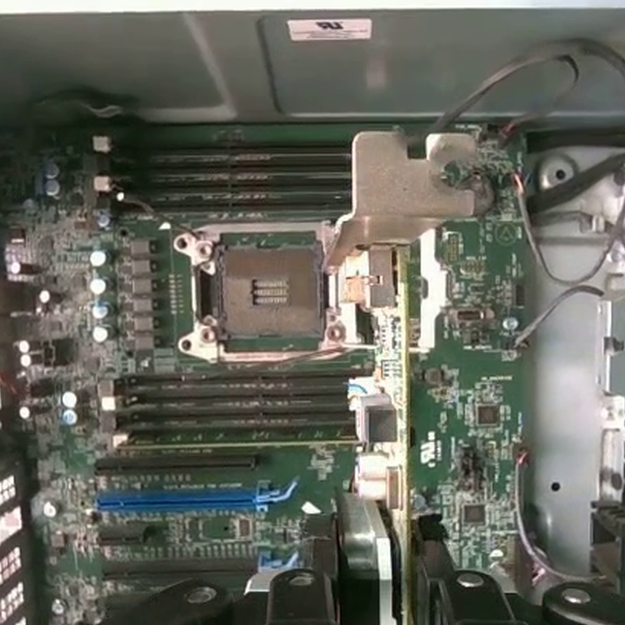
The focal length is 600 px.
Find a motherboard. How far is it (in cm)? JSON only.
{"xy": [215, 383], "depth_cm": 33.6}
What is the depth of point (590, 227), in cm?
35.0
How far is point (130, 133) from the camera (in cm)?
32.3
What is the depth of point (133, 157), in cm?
32.3
